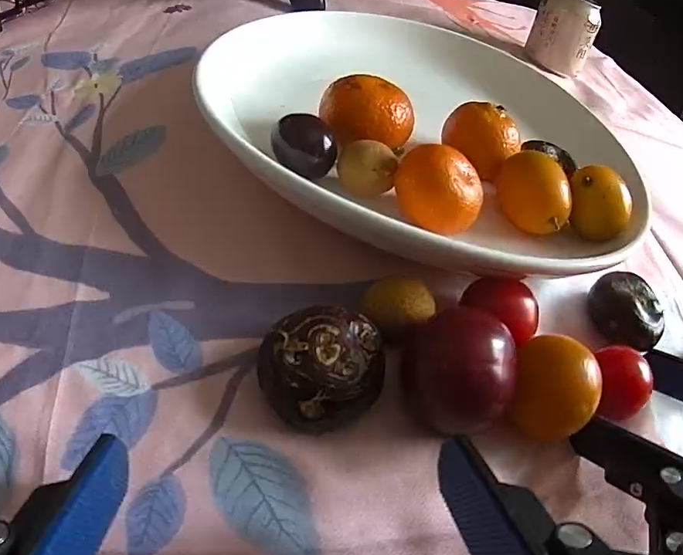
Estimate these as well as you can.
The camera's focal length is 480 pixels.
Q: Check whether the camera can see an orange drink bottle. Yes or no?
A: no
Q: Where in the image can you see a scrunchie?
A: I'd need a view that shows the scrunchie, and this one doesn't.
Q: Looking at this photo, what's the depth of the dark red plum at (460, 368)? Measure in cm.
A: Approximately 13.5 centimeters.
